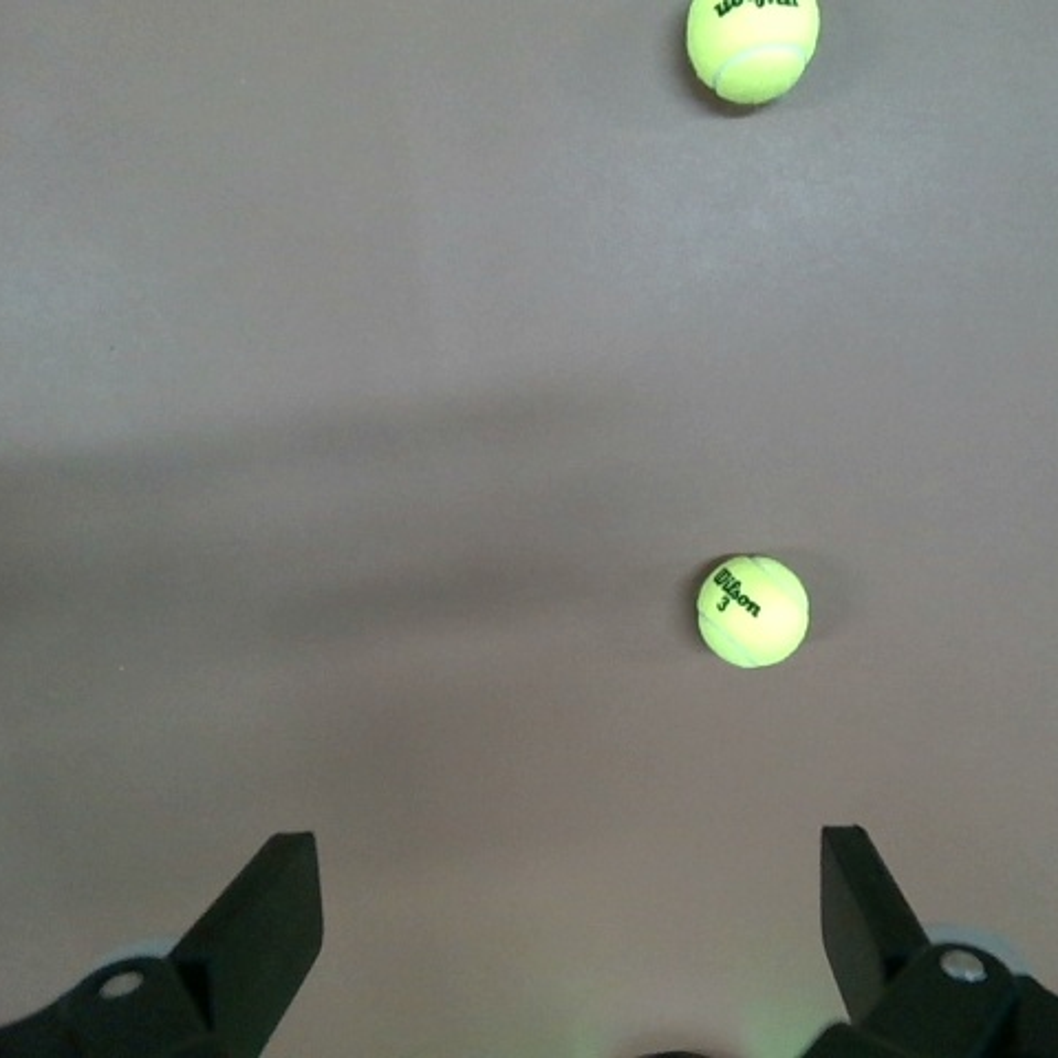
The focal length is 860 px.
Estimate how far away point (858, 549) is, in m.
0.56
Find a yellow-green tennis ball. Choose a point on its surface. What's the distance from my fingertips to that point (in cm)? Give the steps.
Where the fingertips would meet: pixel (570, 843), depth ≈ 16.4 cm
Yellow-green tennis ball: pixel (750, 49), depth ≈ 42.5 cm
Ahead = object depth - fingertip depth = 42.5 - 16.4 = 26.1 cm
Right of the fingertips ≈ 7.3 cm
Down from the fingertips ≈ -30.2 cm
Total distance = √(ahead² + right² + down²) = √(26.1² + 7.3² + (-30.2)²) = 40.6 cm
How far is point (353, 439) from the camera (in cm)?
52.9
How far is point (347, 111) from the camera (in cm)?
47.8
